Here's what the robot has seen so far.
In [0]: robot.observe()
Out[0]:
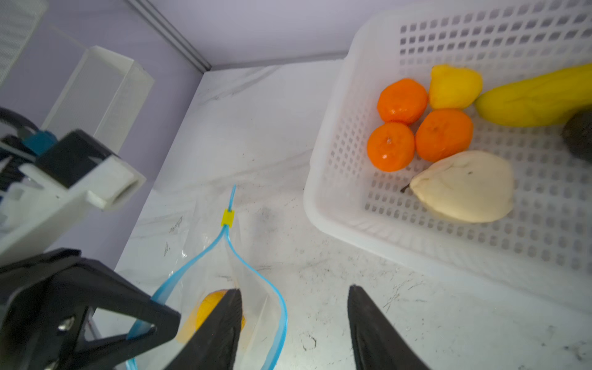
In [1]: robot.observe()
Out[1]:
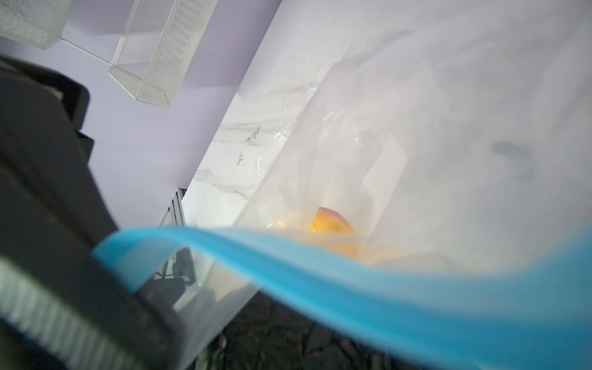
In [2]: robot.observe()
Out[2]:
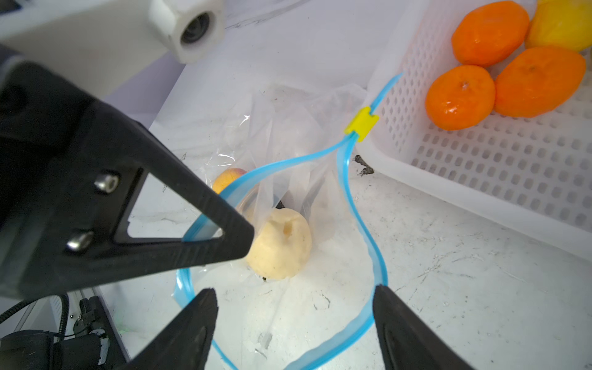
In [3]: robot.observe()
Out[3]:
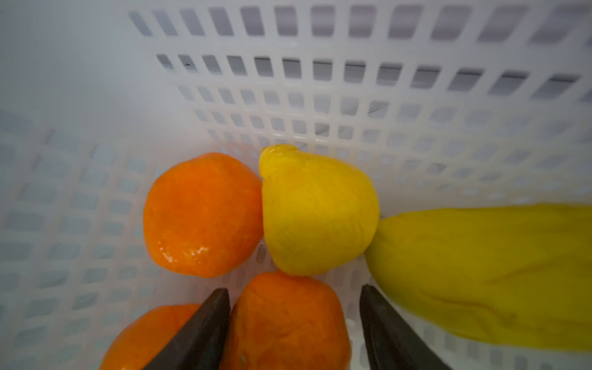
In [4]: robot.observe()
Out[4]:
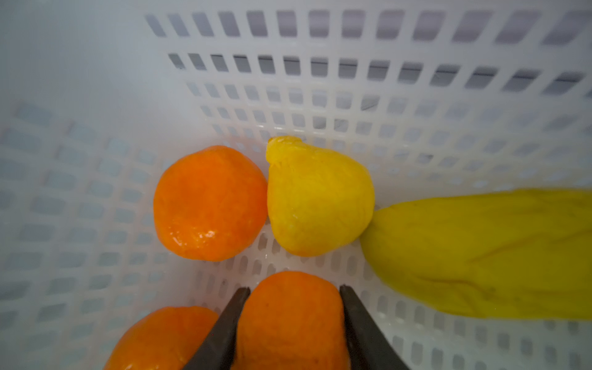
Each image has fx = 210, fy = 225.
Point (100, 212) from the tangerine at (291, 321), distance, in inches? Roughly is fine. 4 in
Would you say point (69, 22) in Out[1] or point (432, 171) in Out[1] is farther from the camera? point (69, 22) in Out[1]
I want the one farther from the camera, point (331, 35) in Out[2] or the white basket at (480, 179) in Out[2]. point (331, 35) in Out[2]
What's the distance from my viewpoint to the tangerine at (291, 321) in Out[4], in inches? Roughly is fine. 3 in
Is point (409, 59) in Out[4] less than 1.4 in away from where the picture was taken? no
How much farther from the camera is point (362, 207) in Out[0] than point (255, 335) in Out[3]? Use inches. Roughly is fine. 9 in
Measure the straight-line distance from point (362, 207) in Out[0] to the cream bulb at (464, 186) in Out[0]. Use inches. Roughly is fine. 5 in
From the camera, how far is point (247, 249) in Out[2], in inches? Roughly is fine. 4 in
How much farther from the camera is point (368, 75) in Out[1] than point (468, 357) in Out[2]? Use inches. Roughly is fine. 3 in
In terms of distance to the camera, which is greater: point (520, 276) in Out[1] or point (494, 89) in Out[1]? point (494, 89) in Out[1]
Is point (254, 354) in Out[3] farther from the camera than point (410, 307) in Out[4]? no
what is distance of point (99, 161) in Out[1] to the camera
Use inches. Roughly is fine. 21 in
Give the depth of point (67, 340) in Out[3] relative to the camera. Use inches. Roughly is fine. 4 in
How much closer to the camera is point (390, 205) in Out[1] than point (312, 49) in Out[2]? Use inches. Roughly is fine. 6 in
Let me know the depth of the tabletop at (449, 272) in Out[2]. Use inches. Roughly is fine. 8 in
